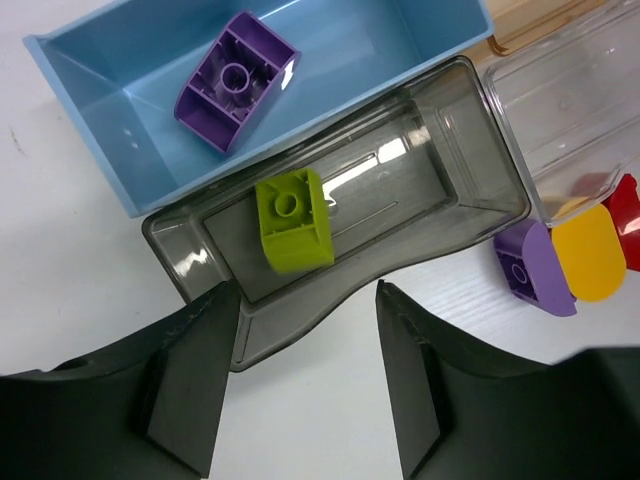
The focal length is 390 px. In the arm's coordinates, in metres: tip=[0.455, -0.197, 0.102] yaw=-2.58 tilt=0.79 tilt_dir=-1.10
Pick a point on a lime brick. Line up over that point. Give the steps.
Lime brick: pixel (292, 221)
Spot straight below the gripper: (300, 264)
Offset right in the image ≈ -0.004 m
Offset up in the image ≈ 0.024 m
Image right, in the arm's axes = (cos(yaw), sin(yaw)) = (cos(-2.58), sin(-2.58)) = (-0.846, -0.533)
Image up, in the arm's axes = (-sin(yaw), cos(yaw)) = (0.533, -0.846)
Move = offset right × image right + offset up × image up = -0.004 × (-0.846, -0.533) + 0.024 × (0.533, -0.846) = (0.016, -0.018) m
Target = tip + move = (0.455, -0.197) + (0.016, -0.018) = (0.471, -0.215) m
Length of the move = √(0.016² + (-0.018)²) = 0.024 m
Lined up before moving (within 0.02 m)? 0.024 ≥ 0.02, so no
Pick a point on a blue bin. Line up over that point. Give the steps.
Blue bin: pixel (101, 100)
Spot straight below the gripper: (300, 264)
Offset right in the image ≈ -0.088 m
Offset up in the image ≈ 0.079 m
Image right, in the arm's axes = (cos(yaw), sin(yaw)) = (cos(-2.58), sin(-2.58)) = (-0.846, -0.533)
Image up, in the arm's axes = (-sin(yaw), cos(yaw)) = (0.533, -0.846)
Move = offset right × image right + offset up × image up = -0.088 × (-0.846, -0.533) + 0.079 × (0.533, -0.846) = (0.117, -0.020) m
Target = tip + move = (0.455, -0.197) + (0.117, -0.020) = (0.572, -0.217) m
Length of the move = √(0.117² + (-0.020)²) = 0.119 m
Lined up before moving (within 0.02 m)? 0.119 ≥ 0.02, so no
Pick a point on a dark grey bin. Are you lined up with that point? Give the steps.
Dark grey bin: pixel (470, 150)
Spot straight below the gripper: (300, 264)
Offset right in the image ≈ 0.089 m
Offset up in the image ≈ 0.060 m
Image right, in the arm's axes = (cos(yaw), sin(yaw)) = (cos(-2.58), sin(-2.58)) = (-0.846, -0.533)
Image up, in the arm's axes = (-sin(yaw), cos(yaw)) = (0.533, -0.846)
Move = offset right × image right + offset up × image up = 0.089 × (-0.846, -0.533) + 0.060 × (0.533, -0.846) = (-0.043, -0.098) m
Target = tip + move = (0.455, -0.197) + (-0.043, -0.098) = (0.412, -0.295) m
Length of the move = √((-0.043)² + (-0.098)²) = 0.107 m
Lined up (within 0.02 m)? 0.107 ≥ 0.02, so no
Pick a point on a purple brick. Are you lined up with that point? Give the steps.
Purple brick: pixel (237, 81)
Spot straight below the gripper: (300, 264)
Offset right in the image ≈ -0.030 m
Offset up in the image ≈ 0.092 m
Image right, in the arm's axes = (cos(yaw), sin(yaw)) = (cos(-2.58), sin(-2.58)) = (-0.846, -0.533)
Image up, in the arm's axes = (-sin(yaw), cos(yaw)) = (0.533, -0.846)
Move = offset right × image right + offset up × image up = -0.030 × (-0.846, -0.533) + 0.092 × (0.533, -0.846) = (0.074, -0.062) m
Target = tip + move = (0.455, -0.197) + (0.074, -0.062) = (0.529, -0.259) m
Length of the move = √(0.074² + (-0.062)²) = 0.097 m
Lined up (within 0.02 m)? 0.097 ≥ 0.02, so no
